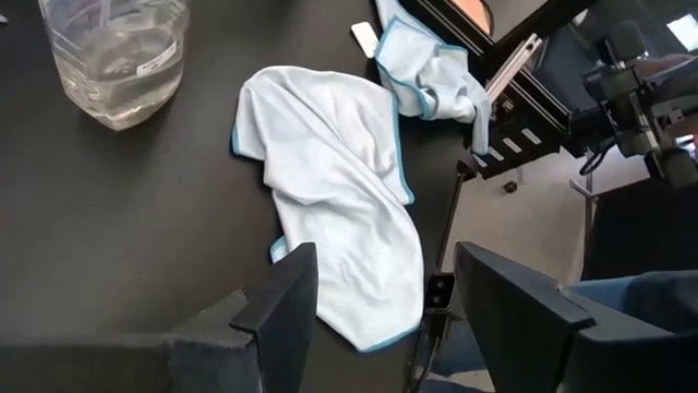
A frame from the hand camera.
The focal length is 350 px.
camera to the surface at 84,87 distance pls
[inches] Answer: 9.7 inches
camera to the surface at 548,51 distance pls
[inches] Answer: 58.3 inches
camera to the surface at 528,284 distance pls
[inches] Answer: 2.9 inches
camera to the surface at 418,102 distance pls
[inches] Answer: 17.6 inches
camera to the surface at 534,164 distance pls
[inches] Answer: 81.4 inches
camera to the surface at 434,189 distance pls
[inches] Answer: 18.8 inches
